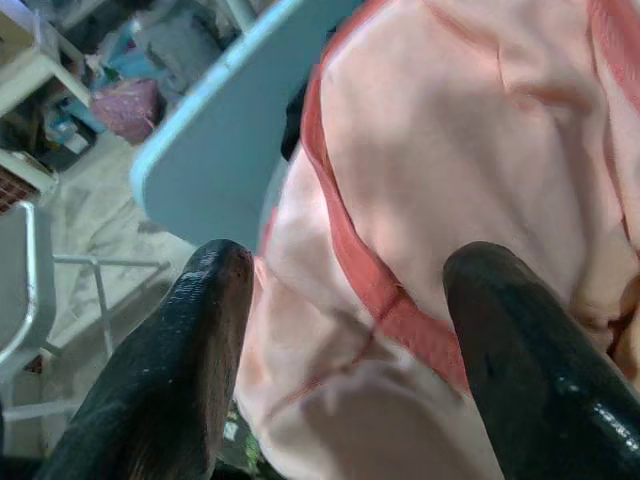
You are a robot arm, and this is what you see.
Input: Point to a pink garment, then give the depth in inches.
Output: (x=450, y=170), 4.5 inches
Input: How long would a straight line from the spot at pixel (x=141, y=164) to the spot at pixel (x=481, y=117) be?
Output: roughly 9.5 inches
